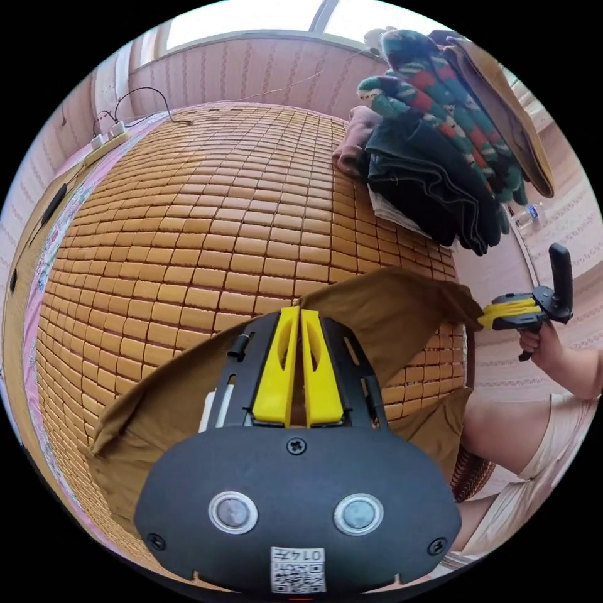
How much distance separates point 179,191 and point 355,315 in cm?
37.9

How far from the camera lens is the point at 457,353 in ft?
0.951

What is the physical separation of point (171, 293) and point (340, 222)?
0.953 feet

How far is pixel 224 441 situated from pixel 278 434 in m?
0.018

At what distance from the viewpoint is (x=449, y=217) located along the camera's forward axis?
237 mm

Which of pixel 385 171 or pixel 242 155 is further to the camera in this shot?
pixel 242 155

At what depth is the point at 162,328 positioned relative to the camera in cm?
18.3

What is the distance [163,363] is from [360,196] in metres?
0.450

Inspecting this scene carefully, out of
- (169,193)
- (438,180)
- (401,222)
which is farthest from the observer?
(401,222)

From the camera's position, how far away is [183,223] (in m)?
0.223

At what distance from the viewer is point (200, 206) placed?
9.35 inches

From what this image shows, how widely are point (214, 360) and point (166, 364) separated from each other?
0.062m

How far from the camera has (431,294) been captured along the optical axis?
29.8cm

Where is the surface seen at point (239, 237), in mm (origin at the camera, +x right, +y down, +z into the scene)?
(-99, -104, 239)

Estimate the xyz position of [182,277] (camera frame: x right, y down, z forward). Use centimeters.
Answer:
(-16.8, -4.0, 20.6)

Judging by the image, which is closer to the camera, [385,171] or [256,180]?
[385,171]

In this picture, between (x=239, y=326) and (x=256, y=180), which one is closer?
(x=239, y=326)

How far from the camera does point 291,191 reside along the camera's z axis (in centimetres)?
28.6

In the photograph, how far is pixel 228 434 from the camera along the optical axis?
4.6cm

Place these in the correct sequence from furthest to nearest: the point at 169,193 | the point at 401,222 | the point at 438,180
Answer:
the point at 401,222
the point at 169,193
the point at 438,180

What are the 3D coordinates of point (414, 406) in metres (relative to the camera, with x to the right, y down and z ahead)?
(0.180, 0.164, 0.235)

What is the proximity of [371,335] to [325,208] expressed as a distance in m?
0.233

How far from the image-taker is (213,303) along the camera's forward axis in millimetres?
208
